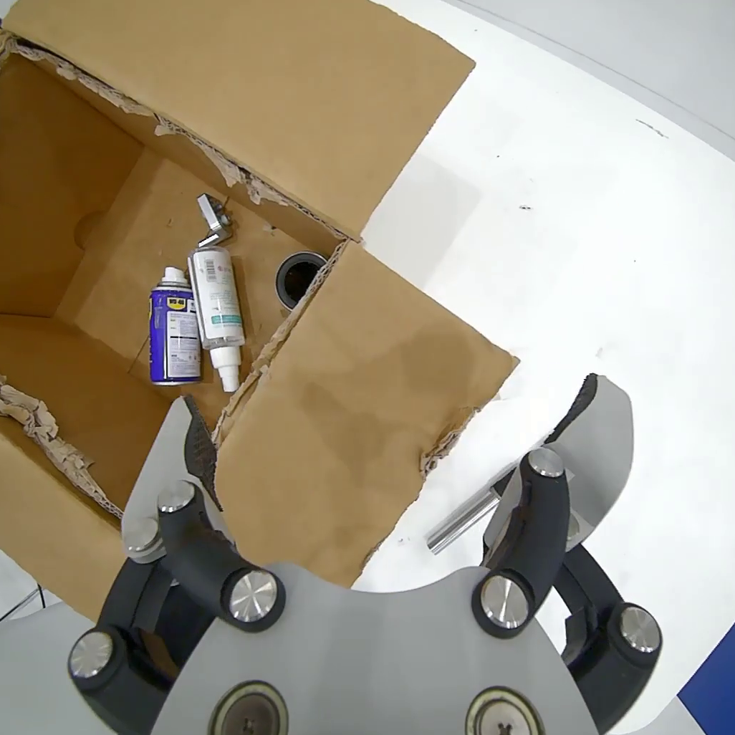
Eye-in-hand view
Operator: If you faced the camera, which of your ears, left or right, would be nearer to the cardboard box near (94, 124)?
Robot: right
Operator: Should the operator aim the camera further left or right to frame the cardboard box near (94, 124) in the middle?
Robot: left
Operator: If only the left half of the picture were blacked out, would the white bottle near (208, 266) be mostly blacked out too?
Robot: yes
